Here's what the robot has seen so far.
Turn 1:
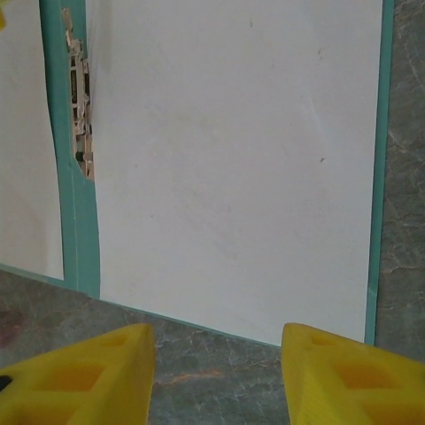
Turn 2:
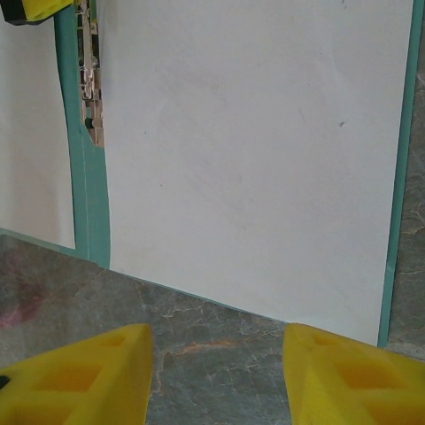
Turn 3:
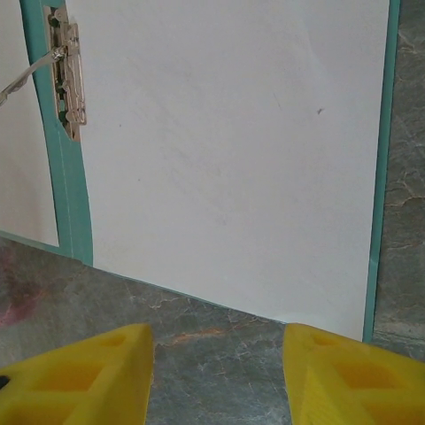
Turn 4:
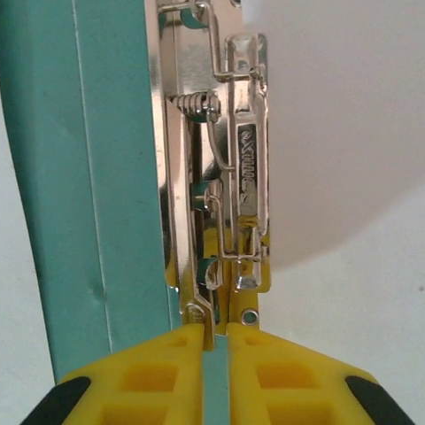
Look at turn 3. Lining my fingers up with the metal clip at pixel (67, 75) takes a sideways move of 0.114 m left.
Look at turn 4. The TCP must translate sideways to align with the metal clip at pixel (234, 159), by 0.004 m right.
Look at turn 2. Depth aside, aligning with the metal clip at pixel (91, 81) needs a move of 0.099 m left and 0.045 m up.
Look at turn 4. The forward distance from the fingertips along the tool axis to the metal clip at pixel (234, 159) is 0.020 m.
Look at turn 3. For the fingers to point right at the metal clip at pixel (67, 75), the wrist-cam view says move up.
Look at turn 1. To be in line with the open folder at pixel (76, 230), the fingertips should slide 0.128 m left.
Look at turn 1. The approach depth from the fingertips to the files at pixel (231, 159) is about 0.146 m.
